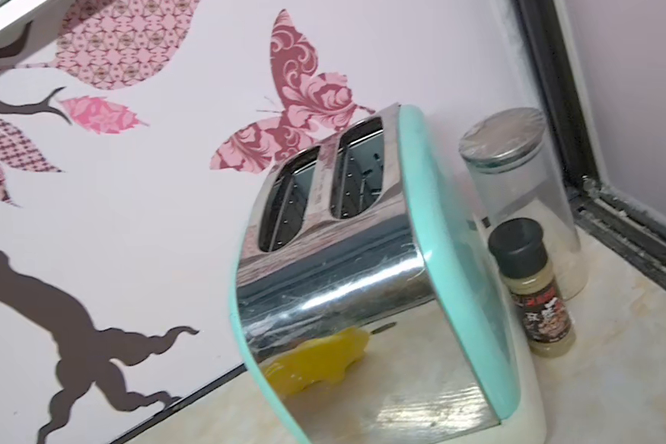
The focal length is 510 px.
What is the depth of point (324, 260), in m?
0.333
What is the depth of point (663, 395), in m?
0.353
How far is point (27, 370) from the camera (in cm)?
59.8
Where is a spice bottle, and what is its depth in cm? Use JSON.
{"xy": [519, 251], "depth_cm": 37.3}
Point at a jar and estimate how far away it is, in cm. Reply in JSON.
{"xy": [509, 156], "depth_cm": 38.7}
